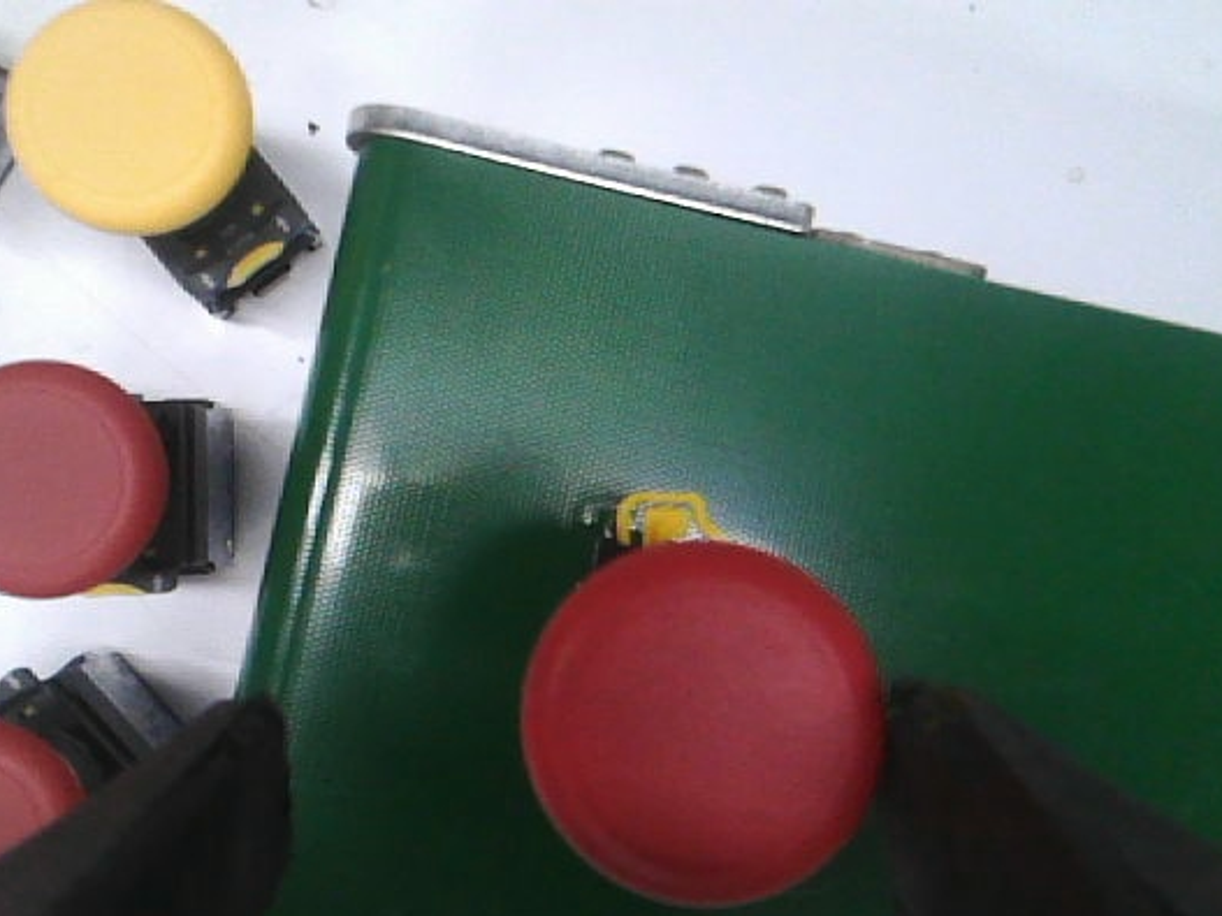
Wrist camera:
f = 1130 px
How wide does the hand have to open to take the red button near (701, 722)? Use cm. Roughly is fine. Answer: 4 centimeters
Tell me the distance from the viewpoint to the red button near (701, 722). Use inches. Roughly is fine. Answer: 5 inches
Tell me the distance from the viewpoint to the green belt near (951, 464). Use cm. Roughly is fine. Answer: 20 centimeters
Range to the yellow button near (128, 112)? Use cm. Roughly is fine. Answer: 18 centimeters
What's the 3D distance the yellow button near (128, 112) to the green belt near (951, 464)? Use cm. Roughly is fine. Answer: 15 centimeters
